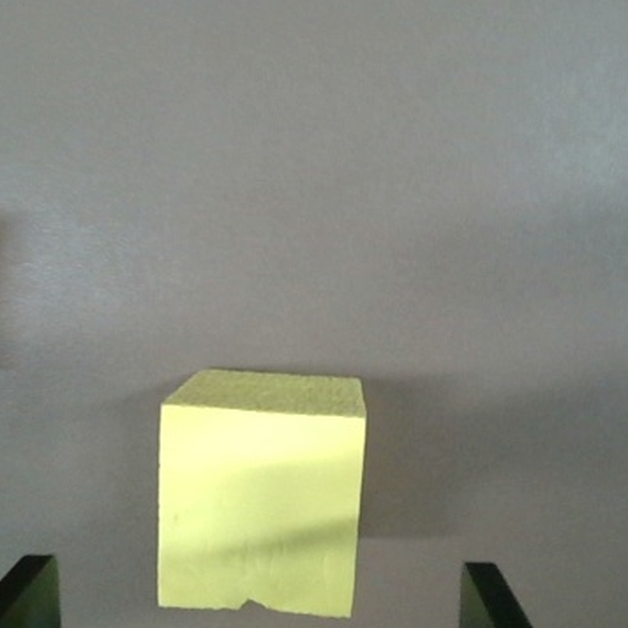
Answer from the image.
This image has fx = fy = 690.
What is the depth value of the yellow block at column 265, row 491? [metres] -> The camera is 0.199 metres from the yellow block at column 265, row 491.
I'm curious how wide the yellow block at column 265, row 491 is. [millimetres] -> Maybe 60 millimetres.
